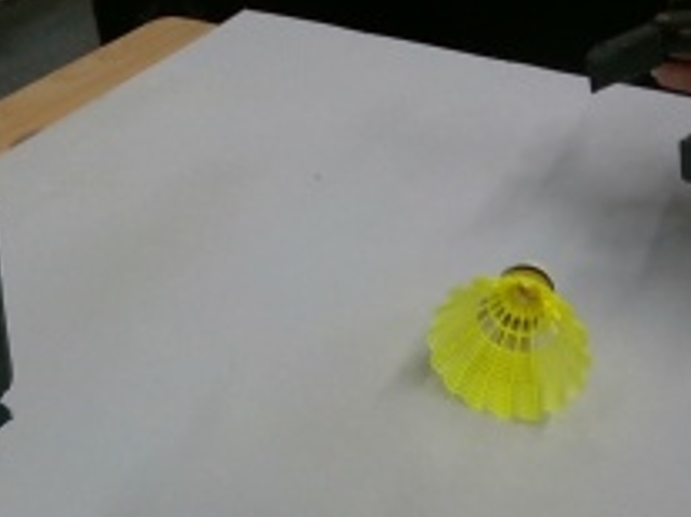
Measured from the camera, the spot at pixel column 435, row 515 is two hundred seventy-seven millimetres away.
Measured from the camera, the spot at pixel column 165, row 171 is four hundred fifty millimetres away.
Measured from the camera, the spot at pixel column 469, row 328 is three hundred twenty-four millimetres away.
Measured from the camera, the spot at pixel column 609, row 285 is three hundred eighty-one millimetres away.
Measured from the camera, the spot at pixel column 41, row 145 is four hundred seventy-one millimetres away.
